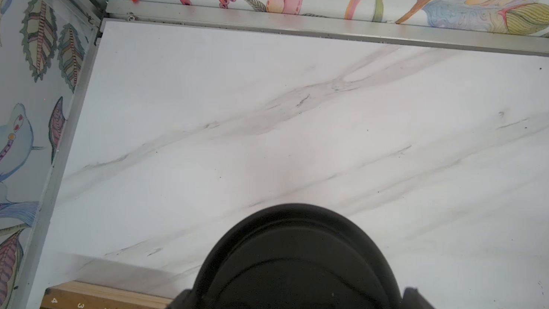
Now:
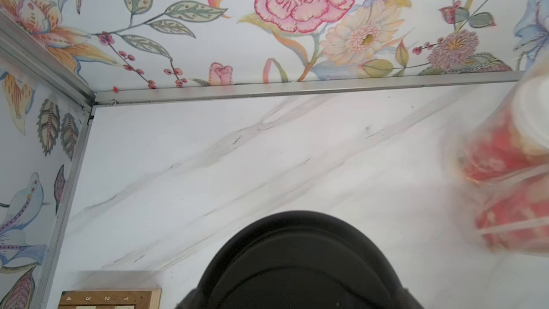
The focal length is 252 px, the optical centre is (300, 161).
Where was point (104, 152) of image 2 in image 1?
[115, 89]
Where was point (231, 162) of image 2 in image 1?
[293, 134]
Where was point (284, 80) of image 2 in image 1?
[376, 18]
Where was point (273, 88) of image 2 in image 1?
[357, 29]
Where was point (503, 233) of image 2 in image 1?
out of view
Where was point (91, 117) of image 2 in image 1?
[100, 34]
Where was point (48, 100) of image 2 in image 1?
out of view
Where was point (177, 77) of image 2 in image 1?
out of view
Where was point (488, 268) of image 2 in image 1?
out of view
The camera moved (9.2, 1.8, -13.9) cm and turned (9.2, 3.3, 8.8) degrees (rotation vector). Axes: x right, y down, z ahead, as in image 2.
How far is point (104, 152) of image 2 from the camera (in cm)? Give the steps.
Match in image 1: (115, 89)
Lens distortion: small
Corrected for the turn = (115, 89) rotated by (-9.2, -3.3, -8.8) degrees = (90, 159)
Shift in x = 90 - 104 = -14 px
Pixels from centre = 90 - 300 = -210 px
Depth = (focal length * move right - pixels from centre * move ahead) / shift = (252 * 9.2 - (-210) * (-13.9)) / (-14) = (2318.4 - 2919) / (-14) = -600.6 / (-14) = 42.9 cm
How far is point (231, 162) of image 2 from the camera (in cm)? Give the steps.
Match in image 1: (293, 134)
Lens distortion: small
Corrected for the turn = (293, 134) rotated by (-9.2, -3.3, -8.8) degrees = (278, 177)
Shift in x = 278 - 231 = 47 px
Pixels from centre = 278 - 300 = -22 px
Depth = (focal length * move right - pixels from centre * move ahead) / shift = (252 * 9.2 - (-22) * (-13.9)) / 47 = (2318.4 - 305.8) / 47 = 2012.6 / 47 = 42.8 cm
